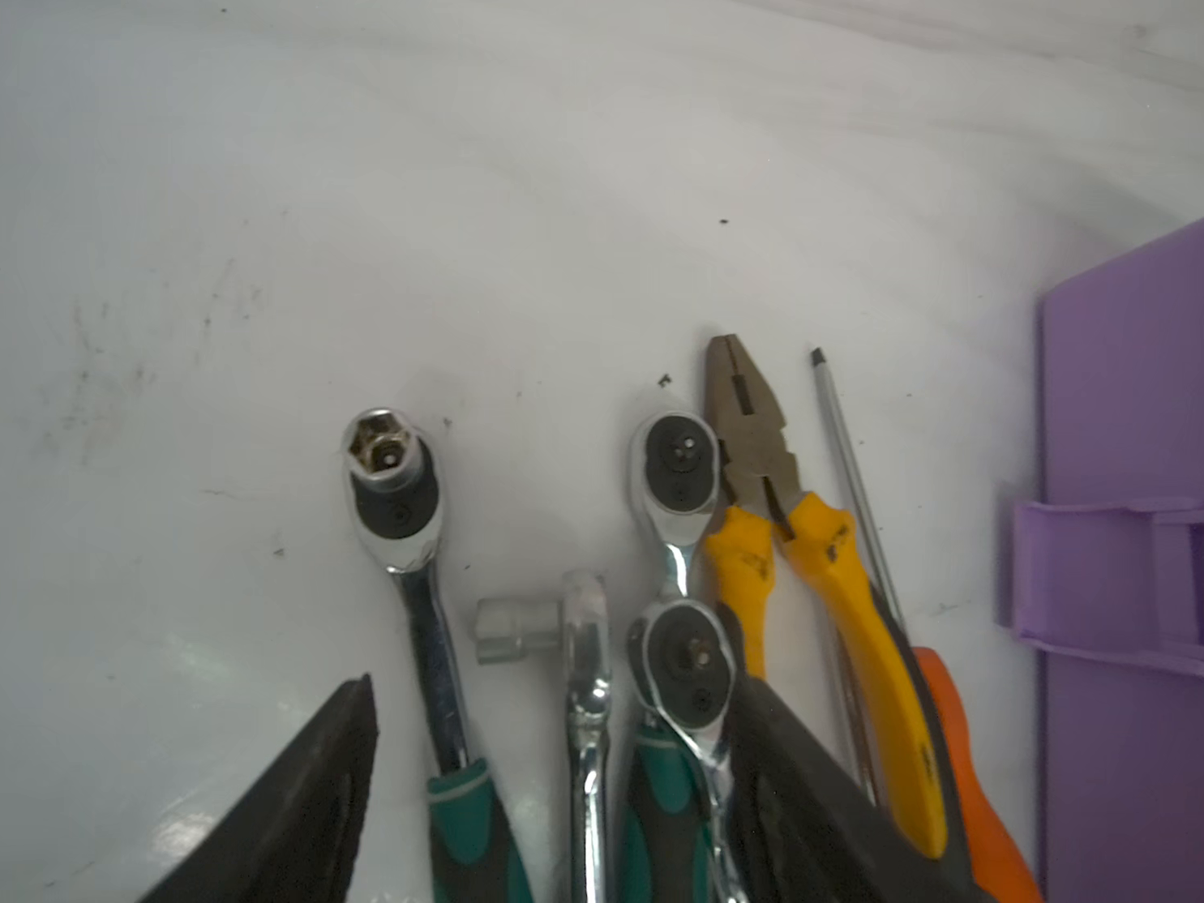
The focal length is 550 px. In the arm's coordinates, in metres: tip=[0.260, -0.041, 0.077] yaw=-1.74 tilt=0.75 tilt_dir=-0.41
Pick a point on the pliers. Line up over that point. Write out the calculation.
Pliers: pixel (832, 561)
Where the gripper would land: (497, 655)
Gap right in the picture ~ 0.098 m
Gap up in the picture ~ 0.024 m
Picture right, in the arm's axes = (cos(yaw), sin(yaw)) = (cos(-1.74), sin(-1.74)) = (-0.168, -0.986)
Picture up, in the arm's axes = (-sin(yaw), cos(yaw)) = (0.986, -0.168)
Move = gap right * picture right + gap up * picture up = 0.098 * (-0.168, -0.986) + 0.024 * (0.986, -0.168) = (0.007, -0.101) m
Goal = tip + move = (0.260, -0.041) + (0.007, -0.101) = (0.267, -0.142) m
Length of the move = sqrt(0.007**2 + (-0.101)**2) = 0.101 m
Already lined up (within 0.02 m)? 0.101 >= 0.02, so no
